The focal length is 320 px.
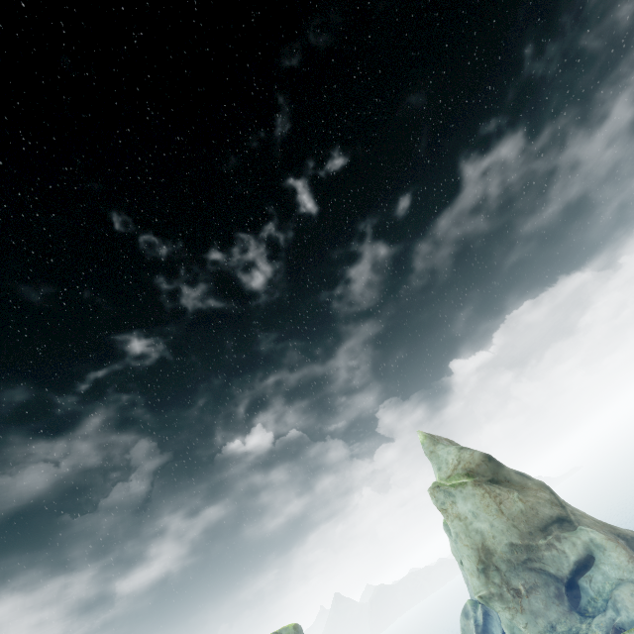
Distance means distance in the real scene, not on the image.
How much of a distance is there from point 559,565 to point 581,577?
162 centimetres

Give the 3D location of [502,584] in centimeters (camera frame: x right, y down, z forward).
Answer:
(1801, 2598, 3073)

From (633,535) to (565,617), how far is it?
10.1m

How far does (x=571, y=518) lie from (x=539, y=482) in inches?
159

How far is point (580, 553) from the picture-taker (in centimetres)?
2906

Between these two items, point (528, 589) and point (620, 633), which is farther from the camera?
point (528, 589)

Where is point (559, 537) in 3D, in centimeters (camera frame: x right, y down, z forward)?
(2342, 2132, 3066)

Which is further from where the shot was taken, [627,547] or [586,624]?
[627,547]

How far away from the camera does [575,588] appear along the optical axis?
28.8 metres

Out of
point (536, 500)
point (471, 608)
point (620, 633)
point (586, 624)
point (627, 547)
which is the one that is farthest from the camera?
point (471, 608)

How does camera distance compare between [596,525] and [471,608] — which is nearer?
[596,525]

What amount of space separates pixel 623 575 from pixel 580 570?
3125 mm

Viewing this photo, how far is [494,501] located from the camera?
1345 inches

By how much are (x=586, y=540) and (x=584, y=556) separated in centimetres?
134

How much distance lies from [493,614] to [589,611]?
19.5 metres

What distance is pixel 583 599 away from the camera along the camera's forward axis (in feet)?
92.3

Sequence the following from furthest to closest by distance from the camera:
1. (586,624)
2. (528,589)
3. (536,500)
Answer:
(536,500), (528,589), (586,624)

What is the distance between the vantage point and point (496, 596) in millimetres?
30422

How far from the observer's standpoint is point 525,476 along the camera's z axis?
3619cm

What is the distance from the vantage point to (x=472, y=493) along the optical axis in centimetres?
3572

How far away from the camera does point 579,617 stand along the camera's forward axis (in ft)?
88.7

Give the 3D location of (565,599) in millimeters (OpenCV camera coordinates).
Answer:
(22286, 25399, 28469)

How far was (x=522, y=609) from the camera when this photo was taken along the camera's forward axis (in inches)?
1148
